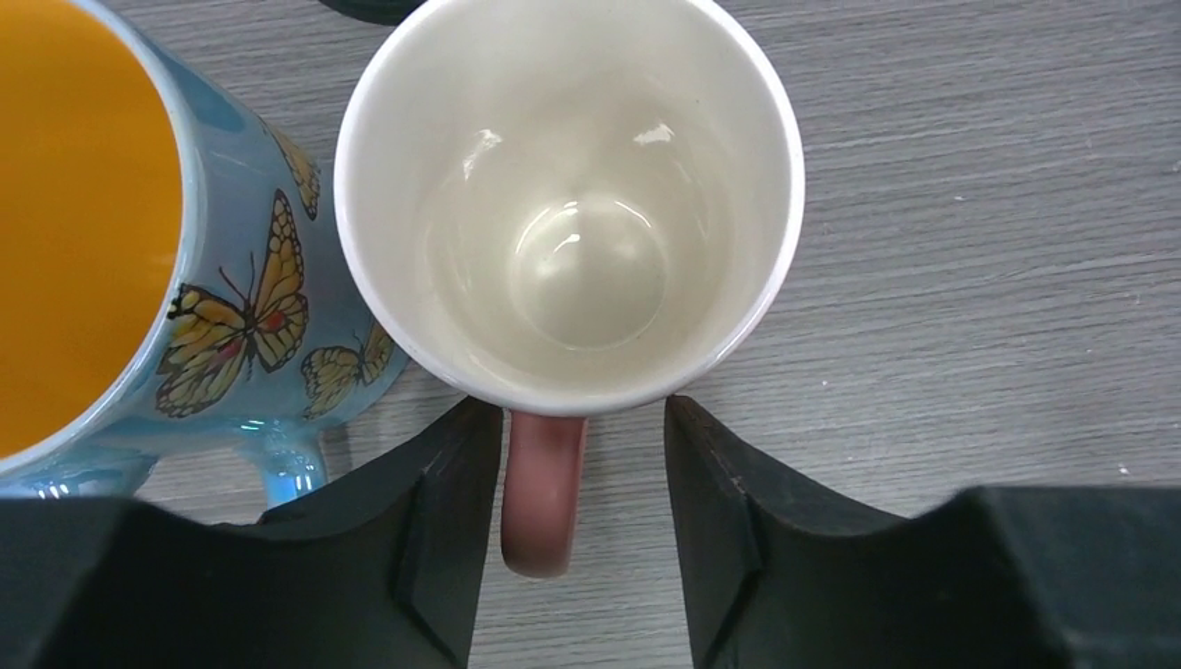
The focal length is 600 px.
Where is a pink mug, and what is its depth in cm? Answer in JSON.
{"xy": [617, 140], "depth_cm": 15.4}
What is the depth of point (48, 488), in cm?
10.2
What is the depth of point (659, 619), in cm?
19.5
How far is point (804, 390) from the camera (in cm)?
19.9
